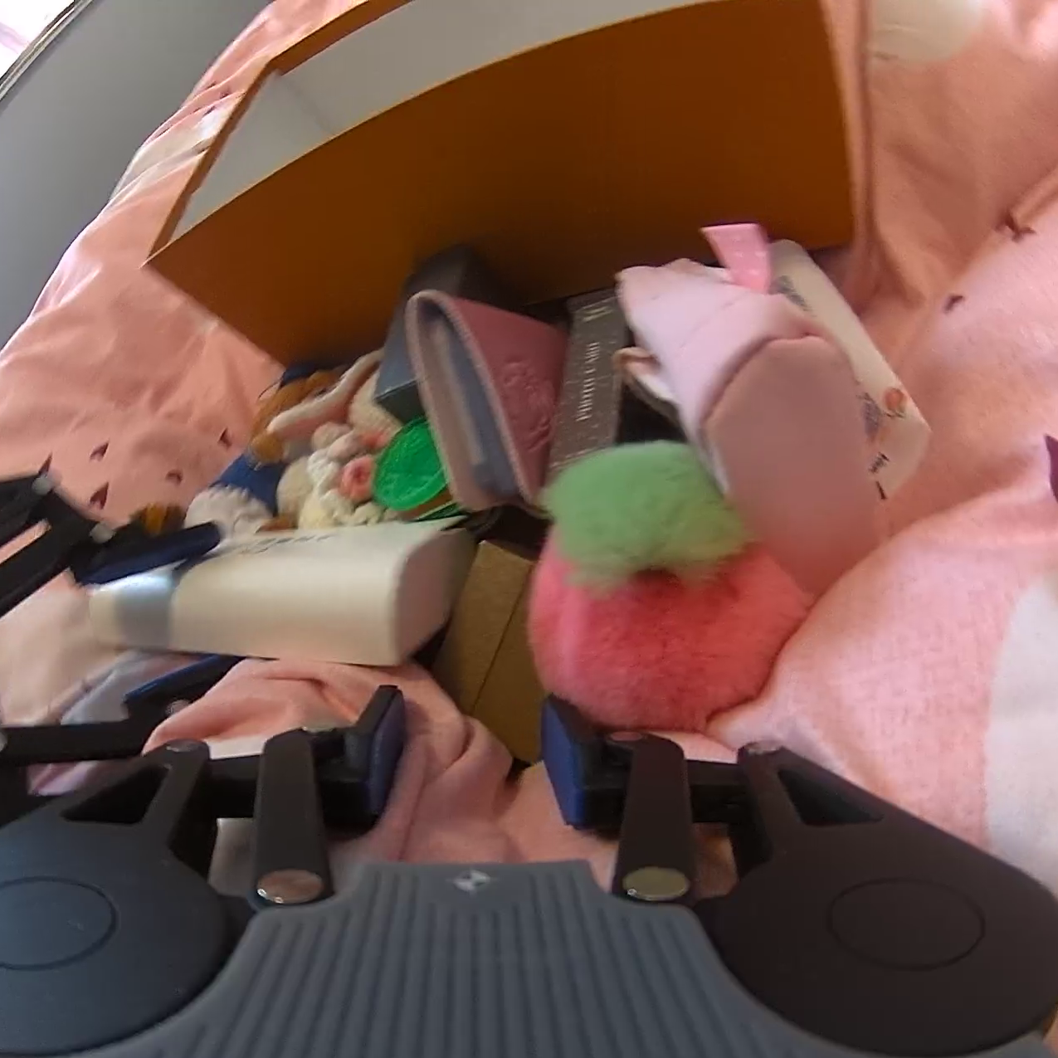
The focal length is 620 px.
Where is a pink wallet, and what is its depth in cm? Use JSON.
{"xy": [487, 368], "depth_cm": 18.2}
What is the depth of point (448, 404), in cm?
19.3
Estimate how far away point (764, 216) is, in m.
0.189
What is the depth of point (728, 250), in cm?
12.6
